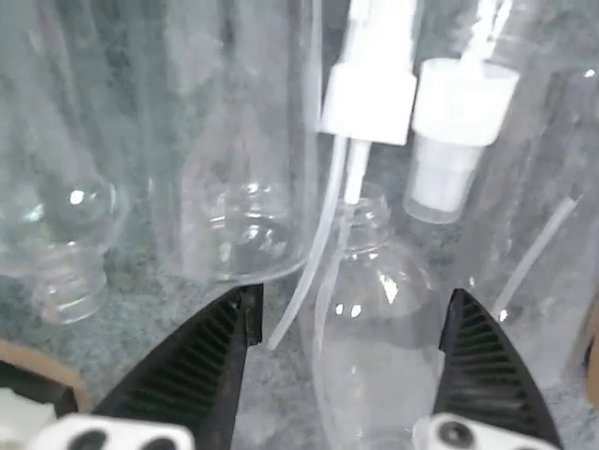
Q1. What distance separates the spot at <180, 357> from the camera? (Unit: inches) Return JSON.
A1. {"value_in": 3.8}

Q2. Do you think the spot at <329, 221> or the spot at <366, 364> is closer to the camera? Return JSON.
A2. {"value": "spot at <329, 221>"}

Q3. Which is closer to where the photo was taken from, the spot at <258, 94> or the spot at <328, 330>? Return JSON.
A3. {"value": "spot at <258, 94>"}

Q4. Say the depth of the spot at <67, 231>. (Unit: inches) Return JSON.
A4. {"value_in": 5.4}

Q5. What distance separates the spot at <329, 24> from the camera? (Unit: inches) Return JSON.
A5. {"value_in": 4.8}

